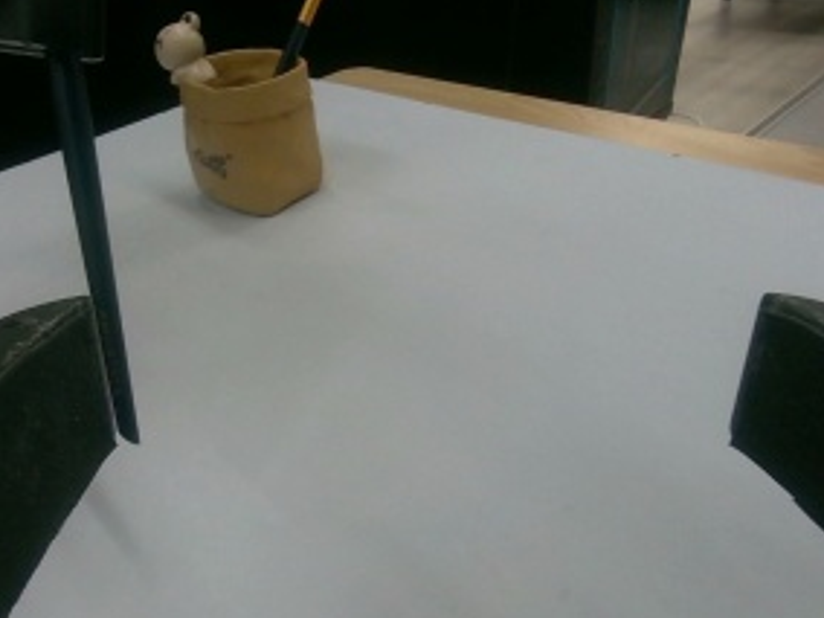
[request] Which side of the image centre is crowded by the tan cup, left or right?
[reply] left
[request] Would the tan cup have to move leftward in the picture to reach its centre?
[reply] no
